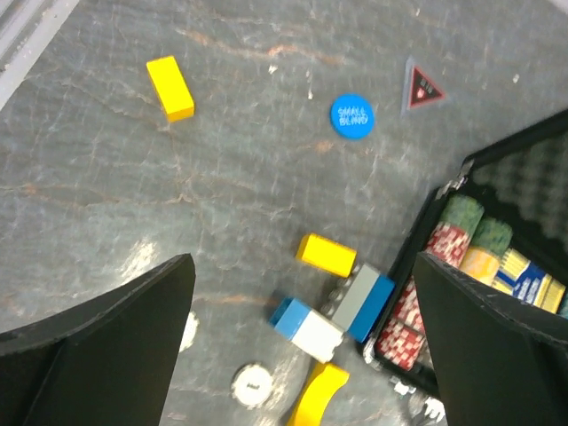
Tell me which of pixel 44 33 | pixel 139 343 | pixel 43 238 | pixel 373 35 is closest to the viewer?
pixel 139 343

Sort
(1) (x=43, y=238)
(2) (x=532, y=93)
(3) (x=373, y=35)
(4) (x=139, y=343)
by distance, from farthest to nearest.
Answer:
(2) (x=532, y=93) > (3) (x=373, y=35) > (1) (x=43, y=238) > (4) (x=139, y=343)

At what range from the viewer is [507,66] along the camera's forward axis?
48.1 cm

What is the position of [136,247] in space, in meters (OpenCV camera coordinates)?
(-0.131, 0.031, 0.351)

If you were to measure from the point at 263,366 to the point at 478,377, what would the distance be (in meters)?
0.297

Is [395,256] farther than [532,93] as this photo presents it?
No

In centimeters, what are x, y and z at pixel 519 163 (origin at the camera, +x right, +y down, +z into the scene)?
(22.1, -4.6, 34.5)

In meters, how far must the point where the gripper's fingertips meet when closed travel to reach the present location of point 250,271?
0.228

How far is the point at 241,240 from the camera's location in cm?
37.3

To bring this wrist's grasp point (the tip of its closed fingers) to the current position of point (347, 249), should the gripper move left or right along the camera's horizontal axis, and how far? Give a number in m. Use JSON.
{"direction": "right", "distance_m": 0.054}

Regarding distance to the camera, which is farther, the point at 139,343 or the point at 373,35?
the point at 373,35

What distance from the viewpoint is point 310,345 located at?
1.122 ft

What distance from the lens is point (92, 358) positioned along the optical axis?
0.263 feet

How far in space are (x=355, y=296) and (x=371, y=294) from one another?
0.017 meters

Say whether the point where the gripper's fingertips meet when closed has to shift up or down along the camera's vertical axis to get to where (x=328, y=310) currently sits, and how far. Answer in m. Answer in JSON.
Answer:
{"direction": "down", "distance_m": 0.072}

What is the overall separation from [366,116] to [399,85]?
6.5cm

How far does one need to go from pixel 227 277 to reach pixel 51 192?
0.168 meters

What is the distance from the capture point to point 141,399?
10.3 cm

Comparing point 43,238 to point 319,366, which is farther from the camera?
point 319,366

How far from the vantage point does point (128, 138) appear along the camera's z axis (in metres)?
0.362

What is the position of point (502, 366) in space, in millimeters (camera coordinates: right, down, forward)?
(47, 33, 79)

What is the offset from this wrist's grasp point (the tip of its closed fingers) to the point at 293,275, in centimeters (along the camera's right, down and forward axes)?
(0.2, 4.3, 23.1)

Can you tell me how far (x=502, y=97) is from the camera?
0.472 m

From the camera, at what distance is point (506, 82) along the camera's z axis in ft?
1.566

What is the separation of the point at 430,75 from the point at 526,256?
0.236 metres

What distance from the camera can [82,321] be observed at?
8.4cm

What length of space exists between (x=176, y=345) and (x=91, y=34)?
34.8 centimetres
